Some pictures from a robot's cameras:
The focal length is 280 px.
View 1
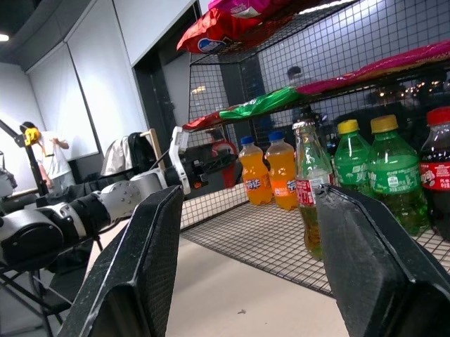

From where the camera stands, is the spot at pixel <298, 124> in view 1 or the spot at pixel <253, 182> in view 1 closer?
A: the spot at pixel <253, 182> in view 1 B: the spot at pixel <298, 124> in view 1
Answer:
B
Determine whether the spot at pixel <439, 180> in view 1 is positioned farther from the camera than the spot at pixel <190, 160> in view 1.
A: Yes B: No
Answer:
B
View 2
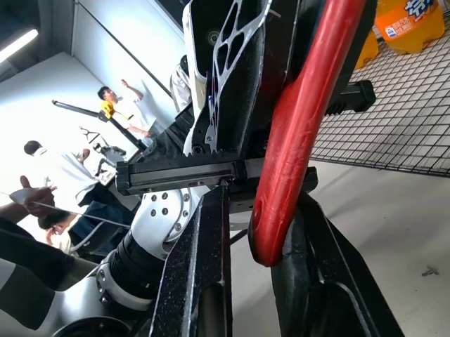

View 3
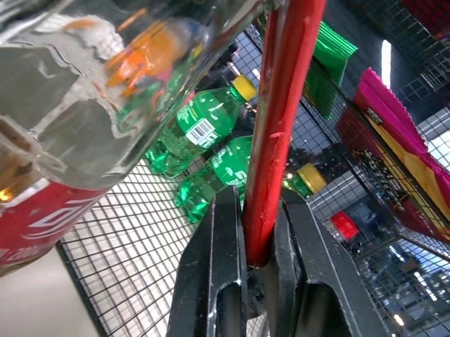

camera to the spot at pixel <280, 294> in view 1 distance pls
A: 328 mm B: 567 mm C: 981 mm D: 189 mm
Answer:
A
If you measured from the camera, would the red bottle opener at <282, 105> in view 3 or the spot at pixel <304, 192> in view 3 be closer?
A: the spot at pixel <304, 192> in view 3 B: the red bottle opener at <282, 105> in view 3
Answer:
B
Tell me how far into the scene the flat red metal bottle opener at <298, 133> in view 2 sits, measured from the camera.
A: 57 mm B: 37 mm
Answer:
A
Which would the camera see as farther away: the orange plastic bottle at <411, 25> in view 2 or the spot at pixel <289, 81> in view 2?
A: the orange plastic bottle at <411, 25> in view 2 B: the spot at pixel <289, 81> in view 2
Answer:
A
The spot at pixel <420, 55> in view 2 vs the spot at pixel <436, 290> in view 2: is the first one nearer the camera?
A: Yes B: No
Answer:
B
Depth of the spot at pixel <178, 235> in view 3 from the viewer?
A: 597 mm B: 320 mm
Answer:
B
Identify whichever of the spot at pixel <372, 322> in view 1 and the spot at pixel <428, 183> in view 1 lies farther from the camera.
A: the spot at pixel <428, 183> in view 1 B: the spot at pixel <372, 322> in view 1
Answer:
A
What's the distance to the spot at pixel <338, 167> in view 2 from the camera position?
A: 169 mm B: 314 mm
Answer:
B
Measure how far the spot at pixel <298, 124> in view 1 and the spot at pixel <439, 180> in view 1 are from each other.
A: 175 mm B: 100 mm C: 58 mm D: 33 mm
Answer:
A
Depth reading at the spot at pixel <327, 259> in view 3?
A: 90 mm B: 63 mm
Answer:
B
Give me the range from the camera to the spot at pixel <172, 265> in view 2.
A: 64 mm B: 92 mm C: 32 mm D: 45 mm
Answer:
A
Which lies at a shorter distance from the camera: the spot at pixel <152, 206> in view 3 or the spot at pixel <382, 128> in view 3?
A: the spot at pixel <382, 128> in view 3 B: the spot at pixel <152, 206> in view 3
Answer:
A
